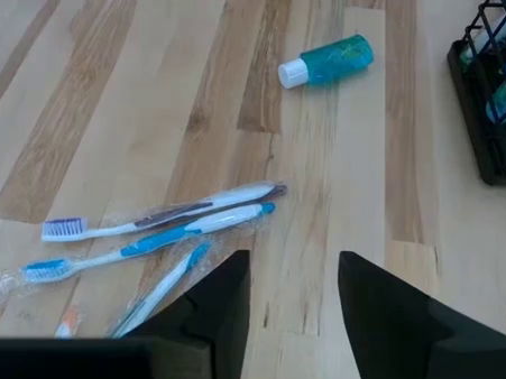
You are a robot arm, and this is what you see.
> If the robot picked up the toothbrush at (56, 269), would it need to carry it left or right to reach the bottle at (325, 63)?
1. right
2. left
1. right
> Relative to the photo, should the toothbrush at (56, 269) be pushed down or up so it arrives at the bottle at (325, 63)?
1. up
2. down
1. up
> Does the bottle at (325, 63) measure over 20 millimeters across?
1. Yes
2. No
1. Yes
